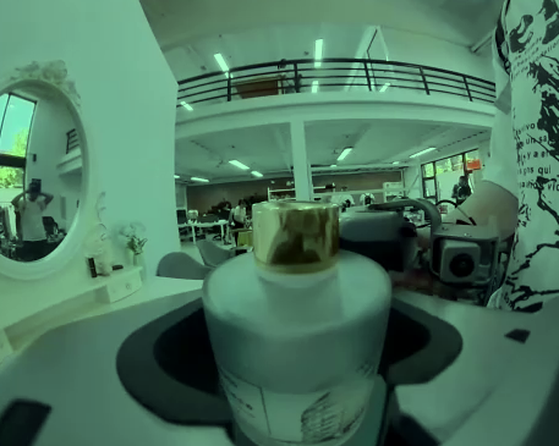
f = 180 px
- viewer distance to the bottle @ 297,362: 0.07 m.
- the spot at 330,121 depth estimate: 2.73 m.
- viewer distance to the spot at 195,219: 6.05 m.
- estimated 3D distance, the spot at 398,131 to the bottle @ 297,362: 4.36 m.
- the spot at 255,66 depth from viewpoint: 2.80 m.
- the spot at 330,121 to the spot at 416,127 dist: 1.95 m.
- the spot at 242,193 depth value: 5.97 m.
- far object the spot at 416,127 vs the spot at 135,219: The spot at 416,127.
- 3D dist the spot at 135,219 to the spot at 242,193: 5.26 m.
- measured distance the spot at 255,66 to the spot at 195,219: 4.94 m.
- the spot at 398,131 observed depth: 3.09 m.
